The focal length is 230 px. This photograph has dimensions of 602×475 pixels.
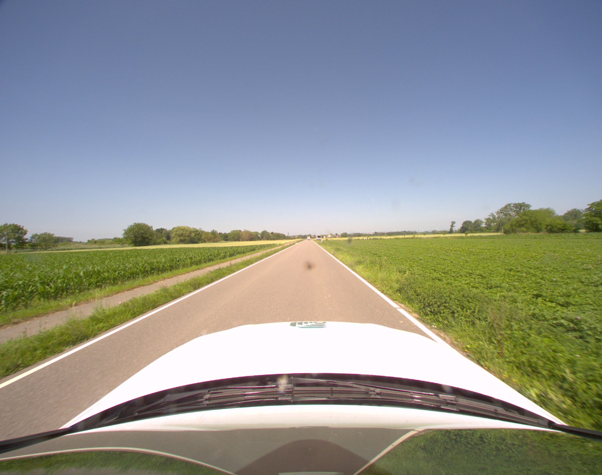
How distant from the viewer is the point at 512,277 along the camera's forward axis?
853 cm

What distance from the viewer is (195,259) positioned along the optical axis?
18.2m

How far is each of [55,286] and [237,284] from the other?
6631mm

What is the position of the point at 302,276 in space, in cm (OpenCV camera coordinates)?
(-12, 156, 875)

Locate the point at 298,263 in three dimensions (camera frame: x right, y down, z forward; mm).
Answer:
(-397, 1611, 13646)

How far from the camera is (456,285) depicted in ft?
22.9

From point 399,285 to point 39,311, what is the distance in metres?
10.3

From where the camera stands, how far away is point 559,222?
7910 cm

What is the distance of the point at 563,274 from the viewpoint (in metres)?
8.61

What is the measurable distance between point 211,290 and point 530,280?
34.7ft

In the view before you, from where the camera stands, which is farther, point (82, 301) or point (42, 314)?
point (82, 301)

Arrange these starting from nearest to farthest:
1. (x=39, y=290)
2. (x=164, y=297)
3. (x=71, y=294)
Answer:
(x=164, y=297) → (x=39, y=290) → (x=71, y=294)

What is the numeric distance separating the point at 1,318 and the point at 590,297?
1514 centimetres

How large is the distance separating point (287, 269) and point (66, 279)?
8.42 meters

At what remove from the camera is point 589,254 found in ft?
54.1

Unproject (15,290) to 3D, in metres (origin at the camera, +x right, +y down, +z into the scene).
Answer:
(-8.87, 1.64, 6.90)

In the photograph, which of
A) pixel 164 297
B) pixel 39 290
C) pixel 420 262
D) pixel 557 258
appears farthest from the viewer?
pixel 557 258

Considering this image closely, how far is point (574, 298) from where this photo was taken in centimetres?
558

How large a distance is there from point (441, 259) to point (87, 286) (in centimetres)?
1863

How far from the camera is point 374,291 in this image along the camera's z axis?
629 cm

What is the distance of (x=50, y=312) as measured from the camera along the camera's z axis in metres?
6.78

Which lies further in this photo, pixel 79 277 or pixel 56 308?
pixel 79 277
